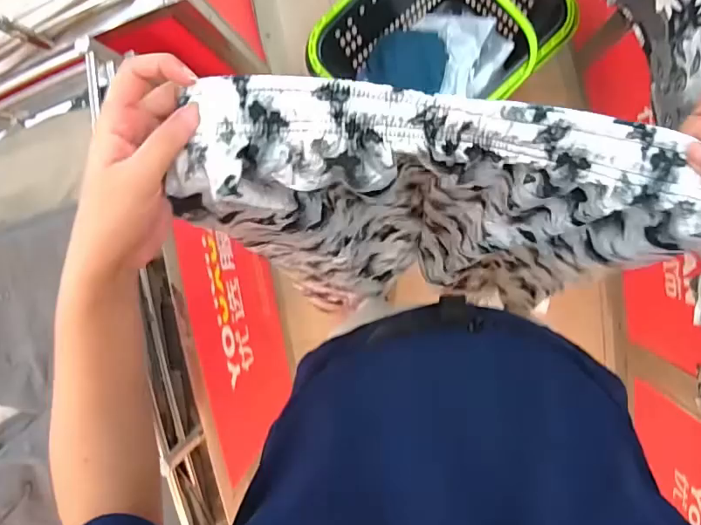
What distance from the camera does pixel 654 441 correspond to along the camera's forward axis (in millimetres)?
1197

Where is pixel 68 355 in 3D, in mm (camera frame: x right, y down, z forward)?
(-179, 56, 305)

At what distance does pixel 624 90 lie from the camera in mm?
1057

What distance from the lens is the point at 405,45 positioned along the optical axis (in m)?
1.29

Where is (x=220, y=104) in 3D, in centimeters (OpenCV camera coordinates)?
(-7.3, -9.2, 29.4)

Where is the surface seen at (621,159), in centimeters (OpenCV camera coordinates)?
(15.5, -6.3, 27.9)

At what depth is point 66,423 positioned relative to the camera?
0.31m

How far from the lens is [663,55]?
675 millimetres

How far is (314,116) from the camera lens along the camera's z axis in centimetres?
30.1

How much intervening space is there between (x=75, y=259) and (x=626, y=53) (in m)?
1.15

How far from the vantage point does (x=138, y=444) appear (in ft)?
1.12

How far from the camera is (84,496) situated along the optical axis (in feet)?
1.04

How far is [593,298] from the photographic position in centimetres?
145.3
